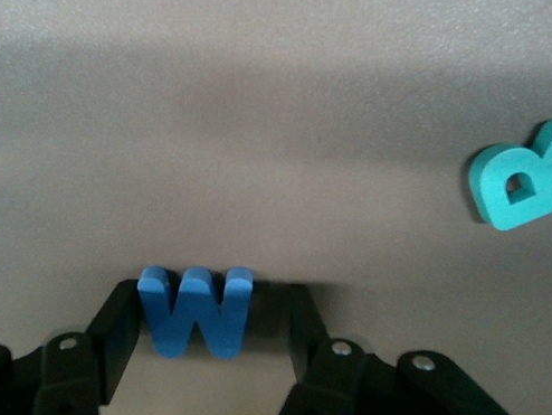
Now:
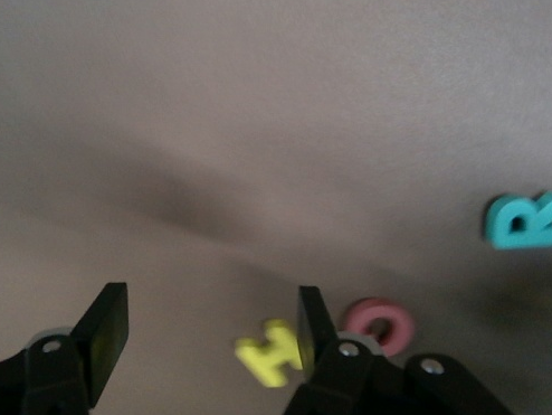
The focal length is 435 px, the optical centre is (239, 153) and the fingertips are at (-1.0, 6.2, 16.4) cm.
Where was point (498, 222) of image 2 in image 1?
[488, 191]
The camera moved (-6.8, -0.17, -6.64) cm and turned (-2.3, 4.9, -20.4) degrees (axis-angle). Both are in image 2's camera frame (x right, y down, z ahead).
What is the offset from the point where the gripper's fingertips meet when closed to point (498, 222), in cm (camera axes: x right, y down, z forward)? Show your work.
Same point in image 1: (488, 191)
Lens distortion: small
Without the rotation = (488, 191) rotated by (2.3, -4.9, 20.4) degrees = (416, 247)
Shift in x = 416 - 498 = -82 px
Pixels from centre = 416 - 239 = 177 px
Depth = (focal length * move right - pixels from centre * move ahead) / shift = (435 * (-6.8) - 177 * (-6.64)) / (-82) = (-2958 - (-1175.28)) / (-82) = -1782.72 / (-82) = 21.7 cm
Right of the camera ~ 13.1 cm
Down from the camera ~ 3.5 cm
Offset = (right, down, depth) - fingertips = (13.1, 3.5, 21.7) - (-1.0, 6.2, 16.4) = (14.1, -2.7, 5.3) cm
Would the fingertips close on that exact spot? no
